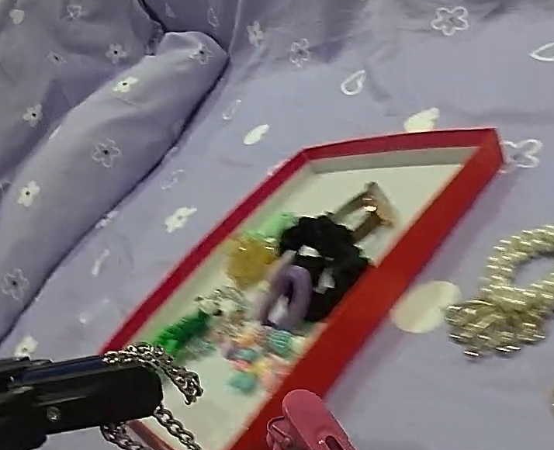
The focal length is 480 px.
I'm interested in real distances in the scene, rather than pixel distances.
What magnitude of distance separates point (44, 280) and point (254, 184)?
1.286 feet

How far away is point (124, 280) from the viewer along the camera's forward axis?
52.1 centimetres

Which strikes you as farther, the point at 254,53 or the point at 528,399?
the point at 254,53

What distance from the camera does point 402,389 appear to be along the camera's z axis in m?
0.196

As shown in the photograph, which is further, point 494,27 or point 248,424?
point 494,27

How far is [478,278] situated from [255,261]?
0.564 feet

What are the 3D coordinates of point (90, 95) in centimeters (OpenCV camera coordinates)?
(-38.6, -28.4, 91.5)

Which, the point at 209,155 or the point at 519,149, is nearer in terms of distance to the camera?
the point at 519,149

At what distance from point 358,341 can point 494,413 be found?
0.082 metres

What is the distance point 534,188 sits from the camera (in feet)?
0.882

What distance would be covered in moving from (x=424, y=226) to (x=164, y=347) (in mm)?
194

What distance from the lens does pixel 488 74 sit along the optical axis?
414mm

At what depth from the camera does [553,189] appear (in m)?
0.258

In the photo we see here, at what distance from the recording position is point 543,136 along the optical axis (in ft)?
1.013

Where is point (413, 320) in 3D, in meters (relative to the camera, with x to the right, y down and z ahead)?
(0.069, 0.047, 0.231)

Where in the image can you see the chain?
[161,434]

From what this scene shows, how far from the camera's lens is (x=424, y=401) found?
18.4 centimetres

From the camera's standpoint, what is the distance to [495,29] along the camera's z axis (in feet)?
1.470
